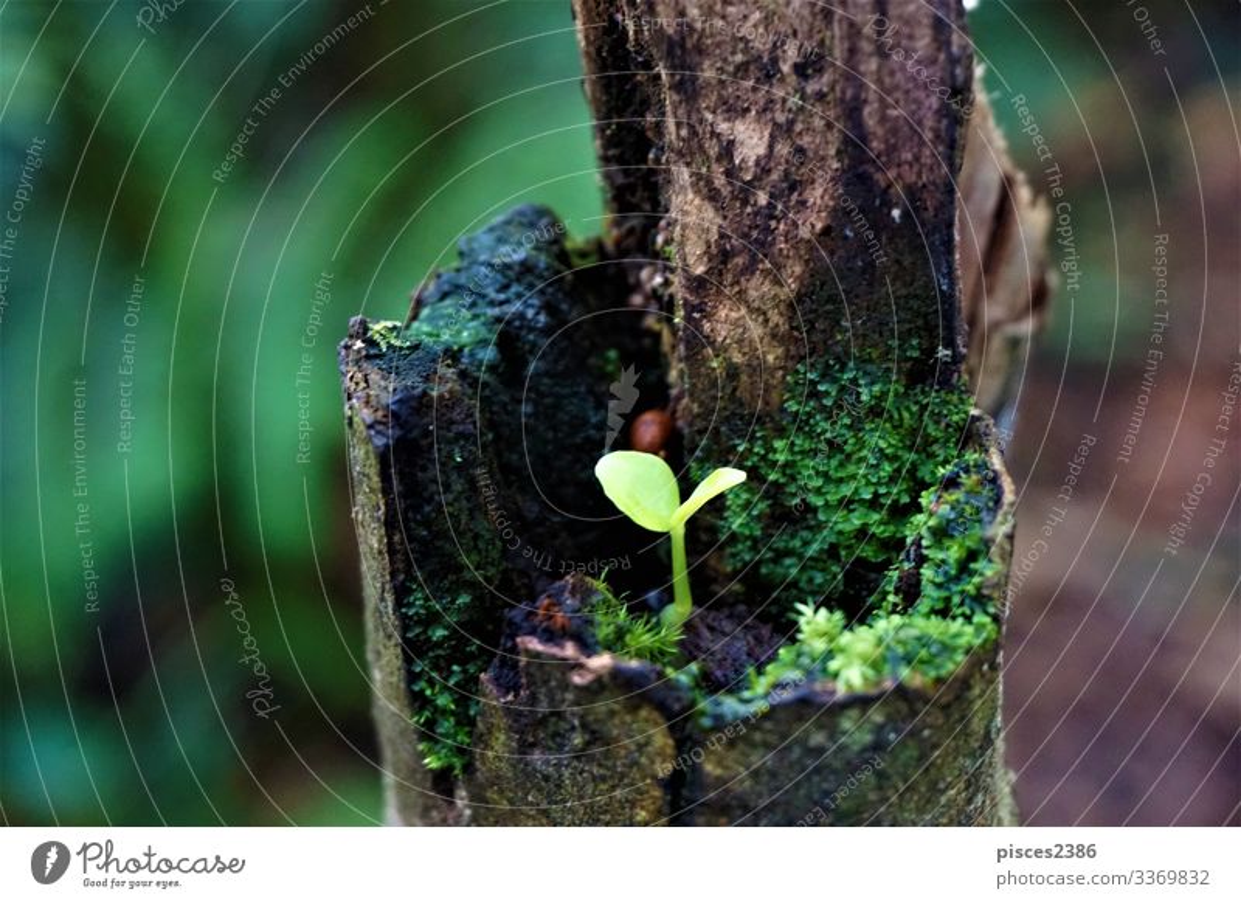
real distance the tiny green sprout at pixel [661, 509] to pixel [791, 264]: 3.8 centimetres
line length the pale green seedling leaf at pixel [641, 487] to pixel [729, 391]: 2.5 centimetres
pixel [849, 244] ↔ pixel [869, 267] distance: 0.4 centimetres
